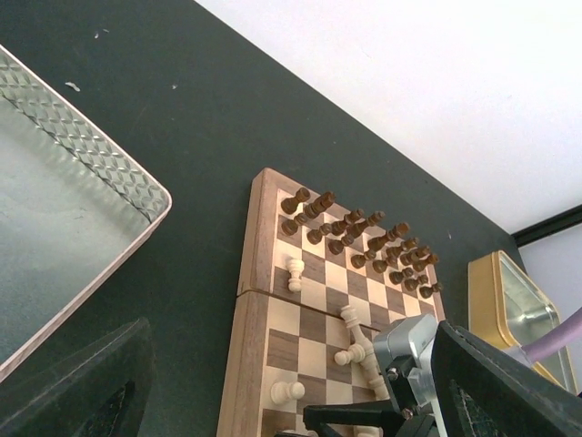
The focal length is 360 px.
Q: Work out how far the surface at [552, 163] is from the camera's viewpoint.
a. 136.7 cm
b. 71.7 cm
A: b
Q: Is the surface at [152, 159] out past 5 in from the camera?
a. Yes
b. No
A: a
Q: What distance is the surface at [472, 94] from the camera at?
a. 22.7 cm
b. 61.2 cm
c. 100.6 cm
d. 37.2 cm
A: b
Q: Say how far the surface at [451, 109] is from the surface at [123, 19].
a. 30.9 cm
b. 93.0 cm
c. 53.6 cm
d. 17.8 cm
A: c
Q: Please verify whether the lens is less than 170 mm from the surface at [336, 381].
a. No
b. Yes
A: a
